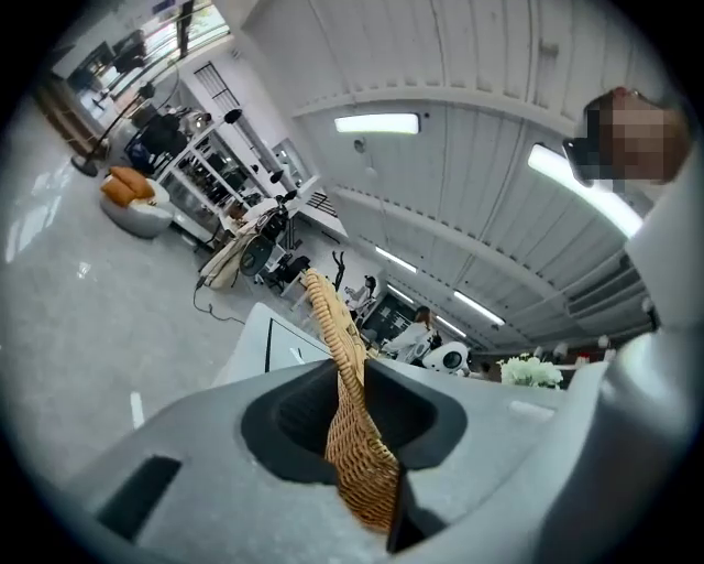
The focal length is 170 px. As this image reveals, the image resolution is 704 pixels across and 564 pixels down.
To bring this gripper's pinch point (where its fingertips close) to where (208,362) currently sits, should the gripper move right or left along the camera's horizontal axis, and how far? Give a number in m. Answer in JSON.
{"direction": "left", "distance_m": 1.074}

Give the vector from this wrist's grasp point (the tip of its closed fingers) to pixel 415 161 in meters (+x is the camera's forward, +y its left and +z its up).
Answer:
(1.846, -0.865, 1.682)

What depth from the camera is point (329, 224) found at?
5.45 m

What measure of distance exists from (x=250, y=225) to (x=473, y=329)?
252.30 inches

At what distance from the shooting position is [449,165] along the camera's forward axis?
5.446 feet

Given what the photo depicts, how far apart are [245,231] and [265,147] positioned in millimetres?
1640

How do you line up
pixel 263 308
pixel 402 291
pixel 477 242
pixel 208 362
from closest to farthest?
pixel 263 308 → pixel 208 362 → pixel 477 242 → pixel 402 291

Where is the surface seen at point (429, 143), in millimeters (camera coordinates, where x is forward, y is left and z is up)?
(1586, -936, 1637)

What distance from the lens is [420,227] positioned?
2.82 metres

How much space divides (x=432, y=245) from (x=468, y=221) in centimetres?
108.4

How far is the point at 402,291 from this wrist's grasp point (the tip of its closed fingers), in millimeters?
5676

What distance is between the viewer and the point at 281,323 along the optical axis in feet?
1.29

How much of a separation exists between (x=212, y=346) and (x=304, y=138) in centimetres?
384.5

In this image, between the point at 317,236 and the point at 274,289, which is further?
the point at 317,236

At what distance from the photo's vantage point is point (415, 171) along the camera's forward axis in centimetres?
210.2

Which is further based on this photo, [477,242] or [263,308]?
[477,242]

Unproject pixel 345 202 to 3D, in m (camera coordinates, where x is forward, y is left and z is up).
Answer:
(4.235, 0.179, 2.047)

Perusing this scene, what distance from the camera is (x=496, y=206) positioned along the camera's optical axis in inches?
62.76

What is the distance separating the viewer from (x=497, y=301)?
290.8cm

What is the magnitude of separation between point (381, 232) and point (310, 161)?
2.50 m

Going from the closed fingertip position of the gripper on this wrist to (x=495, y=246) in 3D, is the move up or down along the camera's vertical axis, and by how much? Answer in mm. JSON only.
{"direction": "up", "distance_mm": 542}

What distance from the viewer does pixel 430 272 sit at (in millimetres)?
4214

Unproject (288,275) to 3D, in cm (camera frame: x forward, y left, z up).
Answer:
(407.1, 162.7, 5.5)

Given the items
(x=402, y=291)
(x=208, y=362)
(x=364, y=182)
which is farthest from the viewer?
(x=402, y=291)

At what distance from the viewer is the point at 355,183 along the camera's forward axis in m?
3.32

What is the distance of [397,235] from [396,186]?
1.41 metres

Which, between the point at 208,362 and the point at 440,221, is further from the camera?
the point at 440,221
